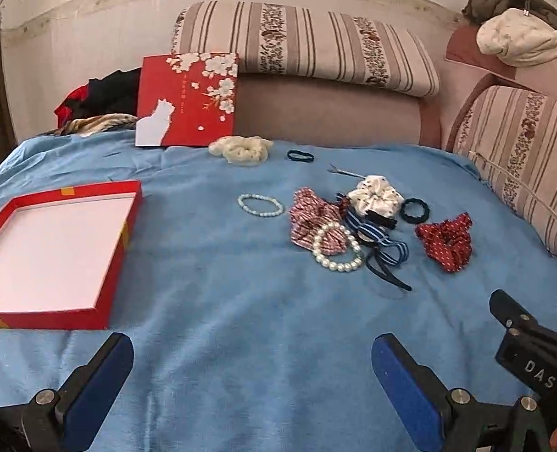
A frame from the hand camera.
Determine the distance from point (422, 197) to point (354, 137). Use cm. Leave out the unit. 31.4
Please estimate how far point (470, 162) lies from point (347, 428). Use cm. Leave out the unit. 77.6
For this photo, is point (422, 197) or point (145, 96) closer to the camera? point (422, 197)
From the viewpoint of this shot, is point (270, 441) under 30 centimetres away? Yes.
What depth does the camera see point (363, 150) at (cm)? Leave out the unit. 68.9
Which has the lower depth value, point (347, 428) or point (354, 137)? point (347, 428)
